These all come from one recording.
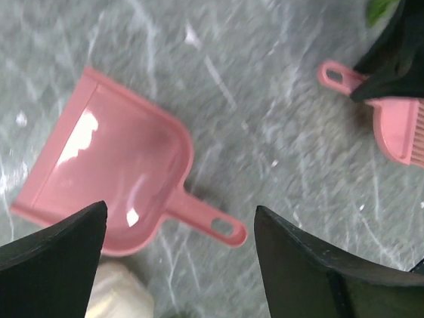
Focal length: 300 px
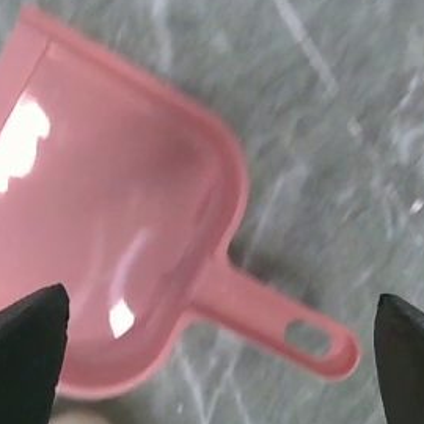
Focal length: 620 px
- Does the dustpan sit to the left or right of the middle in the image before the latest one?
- left
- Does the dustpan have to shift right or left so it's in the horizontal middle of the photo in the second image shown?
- right
